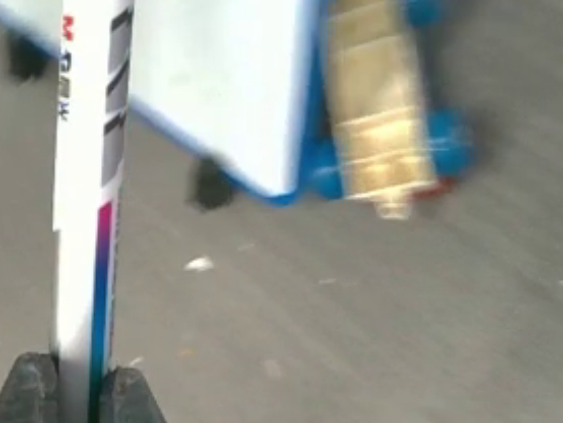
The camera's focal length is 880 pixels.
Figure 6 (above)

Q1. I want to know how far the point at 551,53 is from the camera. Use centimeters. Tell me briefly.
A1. It's about 40.5cm away.

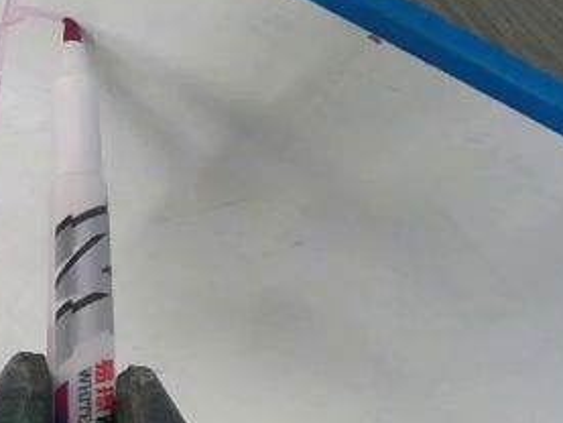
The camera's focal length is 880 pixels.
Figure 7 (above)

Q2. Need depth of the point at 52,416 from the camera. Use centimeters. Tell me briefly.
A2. I'd say 11.9cm.

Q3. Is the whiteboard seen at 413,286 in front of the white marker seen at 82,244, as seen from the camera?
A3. No.

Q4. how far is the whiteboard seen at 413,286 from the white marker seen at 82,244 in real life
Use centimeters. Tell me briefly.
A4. Somewhere around 8.0cm.

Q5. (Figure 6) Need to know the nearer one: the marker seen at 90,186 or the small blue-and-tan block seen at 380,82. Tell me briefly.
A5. The marker is in front.

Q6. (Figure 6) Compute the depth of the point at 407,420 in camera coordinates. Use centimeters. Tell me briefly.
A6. It's roughly 41.1cm from the lens.

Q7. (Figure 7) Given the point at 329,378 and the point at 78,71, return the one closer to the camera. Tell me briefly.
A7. That would be the point at 78,71.

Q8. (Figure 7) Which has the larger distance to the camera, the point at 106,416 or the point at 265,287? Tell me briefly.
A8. The point at 265,287 is deeper.

